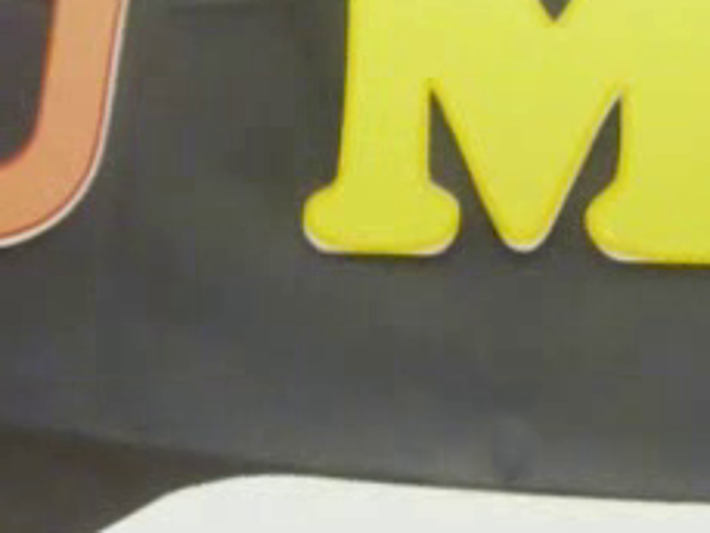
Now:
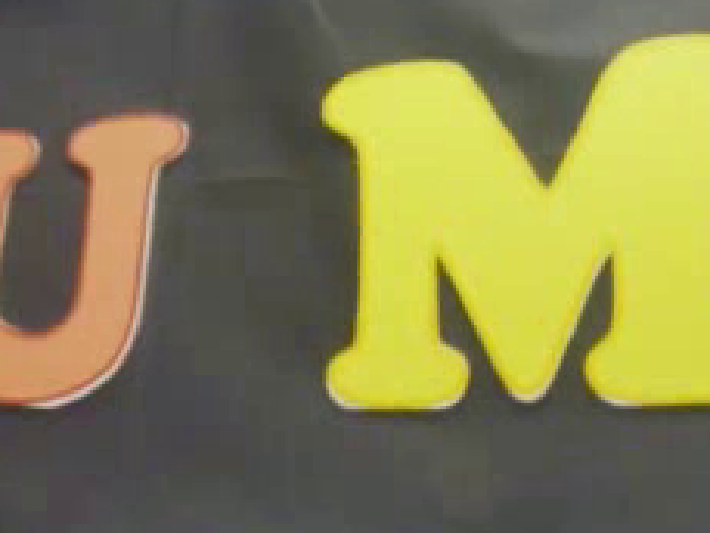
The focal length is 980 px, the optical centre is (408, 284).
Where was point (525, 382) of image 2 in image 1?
[521, 231]
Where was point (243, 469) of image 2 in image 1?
[209, 315]
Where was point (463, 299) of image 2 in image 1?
[457, 137]
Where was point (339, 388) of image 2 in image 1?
[317, 229]
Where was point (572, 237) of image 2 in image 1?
[579, 77]
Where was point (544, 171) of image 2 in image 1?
[552, 5]
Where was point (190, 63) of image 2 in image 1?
out of view
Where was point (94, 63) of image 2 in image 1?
out of view
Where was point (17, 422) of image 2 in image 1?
out of view
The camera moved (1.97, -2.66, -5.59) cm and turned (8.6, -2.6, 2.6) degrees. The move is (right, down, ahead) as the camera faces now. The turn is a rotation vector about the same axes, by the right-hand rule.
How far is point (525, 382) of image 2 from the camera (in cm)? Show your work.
Match in image 1: (521, 231)
Lens distortion: too large to triangulate
Depth by eye ≈ 71.0 cm
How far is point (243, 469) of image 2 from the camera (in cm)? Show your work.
Match in image 1: (209, 315)
Lens distortion: too large to triangulate
Depth by eye ≈ 77.1 cm
